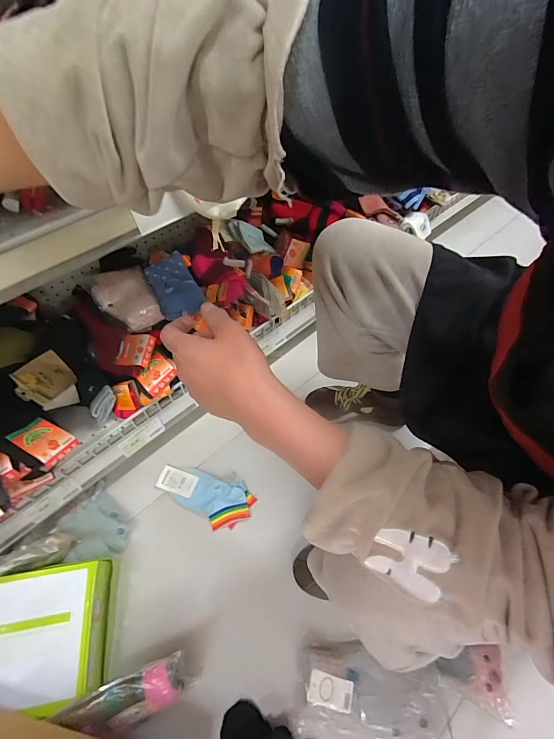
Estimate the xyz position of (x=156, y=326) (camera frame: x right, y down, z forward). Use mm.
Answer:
(-247, -88, 725)

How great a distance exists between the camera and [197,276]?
30.66 inches

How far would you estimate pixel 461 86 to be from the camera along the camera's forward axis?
0.171 meters

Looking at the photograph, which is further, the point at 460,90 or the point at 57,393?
the point at 57,393

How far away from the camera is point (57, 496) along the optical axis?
642 millimetres

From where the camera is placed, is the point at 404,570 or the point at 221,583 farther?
the point at 221,583

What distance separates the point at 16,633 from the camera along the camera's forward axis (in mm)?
537

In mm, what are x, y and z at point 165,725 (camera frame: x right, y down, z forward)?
(-171, 548, 546)

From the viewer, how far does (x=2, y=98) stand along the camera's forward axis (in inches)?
7.58

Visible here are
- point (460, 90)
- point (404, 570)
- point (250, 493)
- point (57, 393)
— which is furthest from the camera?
point (250, 493)

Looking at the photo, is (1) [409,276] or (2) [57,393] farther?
(2) [57,393]

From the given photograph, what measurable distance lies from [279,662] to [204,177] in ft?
2.330

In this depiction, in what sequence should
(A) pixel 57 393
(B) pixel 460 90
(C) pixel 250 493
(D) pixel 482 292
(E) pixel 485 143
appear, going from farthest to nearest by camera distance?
(C) pixel 250 493 > (A) pixel 57 393 > (D) pixel 482 292 > (E) pixel 485 143 > (B) pixel 460 90

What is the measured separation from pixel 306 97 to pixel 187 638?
29.67 inches

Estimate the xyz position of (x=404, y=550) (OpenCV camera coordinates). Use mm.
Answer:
(81, 114, 224)

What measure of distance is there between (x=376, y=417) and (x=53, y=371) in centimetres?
66.9

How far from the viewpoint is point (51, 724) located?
460mm

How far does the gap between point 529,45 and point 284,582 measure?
729mm

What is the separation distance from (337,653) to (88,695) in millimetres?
373

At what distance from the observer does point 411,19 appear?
0.526 ft

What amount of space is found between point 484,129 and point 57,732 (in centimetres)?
75.0

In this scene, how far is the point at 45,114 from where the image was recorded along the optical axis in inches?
7.61

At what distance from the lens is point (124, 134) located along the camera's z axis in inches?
8.19
